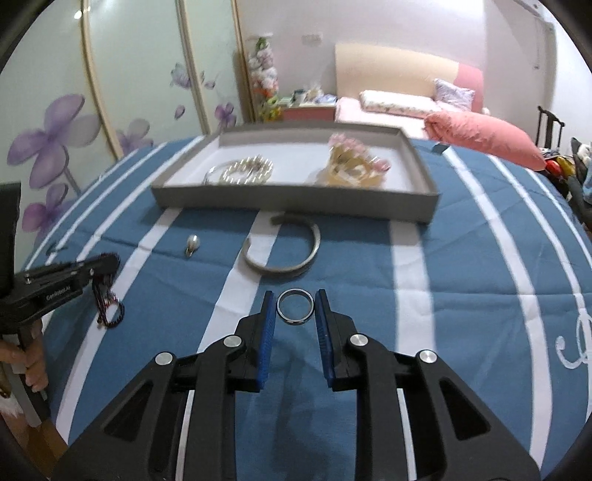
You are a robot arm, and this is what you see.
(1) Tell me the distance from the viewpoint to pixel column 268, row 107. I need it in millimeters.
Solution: Maybe 1842 millimeters.
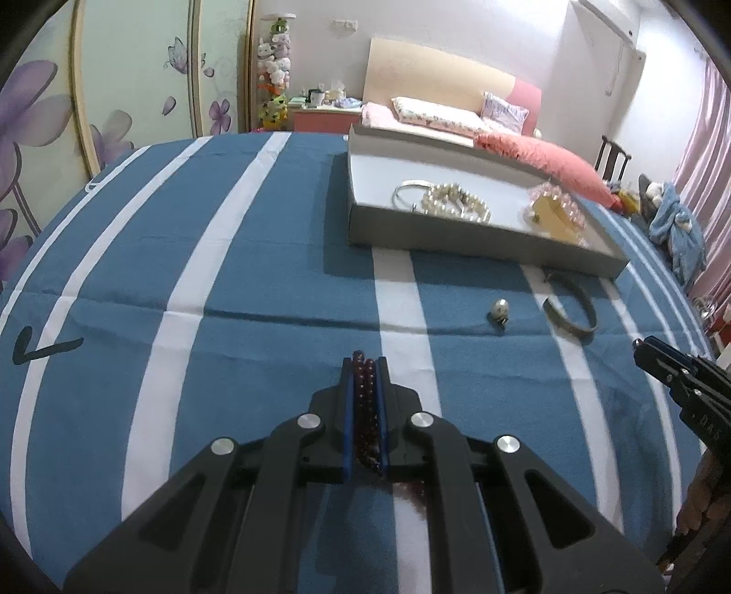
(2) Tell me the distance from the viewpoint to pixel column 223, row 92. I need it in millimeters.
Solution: Maybe 1214 millimeters.
